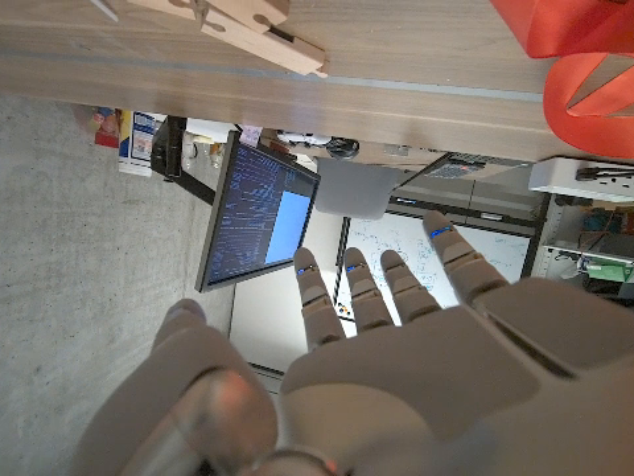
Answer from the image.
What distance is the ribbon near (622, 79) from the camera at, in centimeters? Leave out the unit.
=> 25.9
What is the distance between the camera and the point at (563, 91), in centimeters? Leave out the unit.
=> 28.3
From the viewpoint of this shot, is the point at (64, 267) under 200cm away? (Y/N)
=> Y.
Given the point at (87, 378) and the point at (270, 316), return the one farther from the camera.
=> point at (270, 316)
